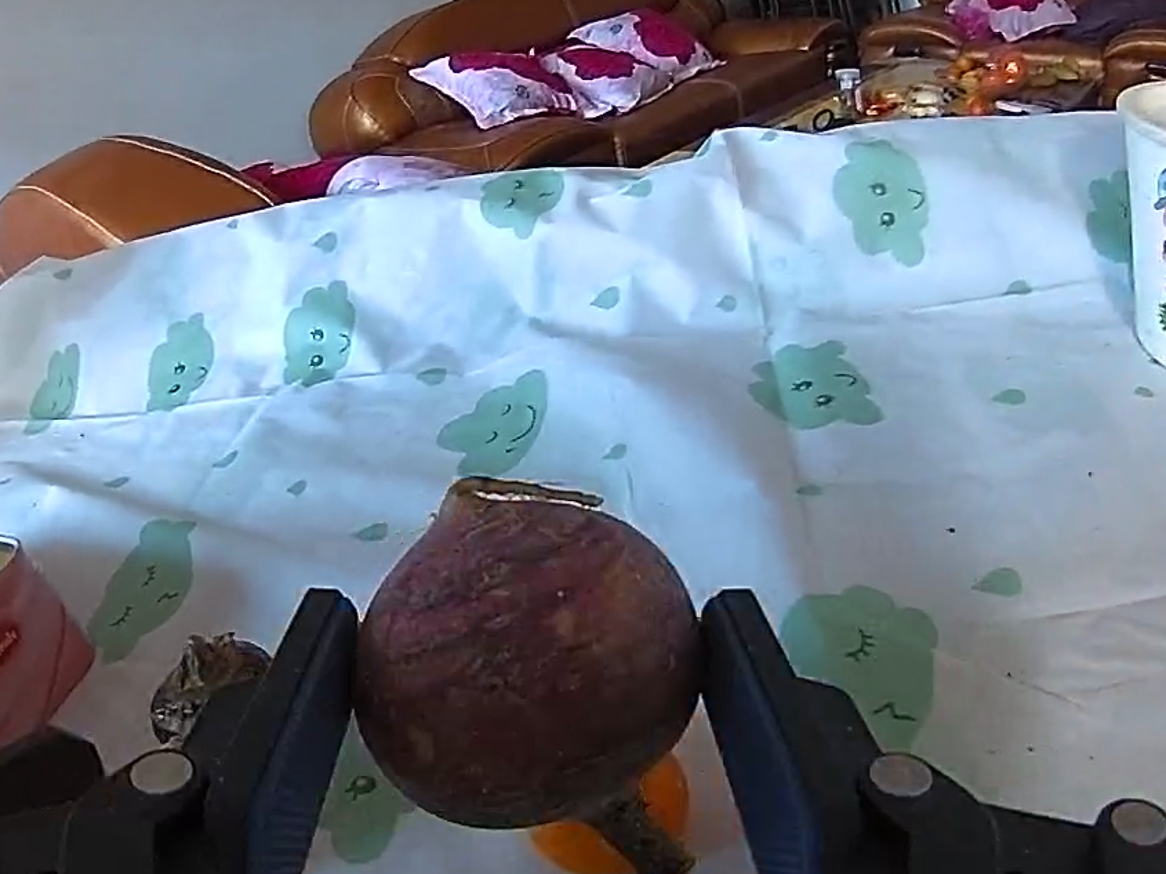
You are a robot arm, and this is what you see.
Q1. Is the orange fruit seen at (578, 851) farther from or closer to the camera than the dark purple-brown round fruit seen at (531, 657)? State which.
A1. farther

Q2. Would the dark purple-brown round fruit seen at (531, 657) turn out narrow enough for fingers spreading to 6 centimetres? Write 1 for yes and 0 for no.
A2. 1

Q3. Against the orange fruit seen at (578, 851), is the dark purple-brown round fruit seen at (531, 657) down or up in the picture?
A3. up

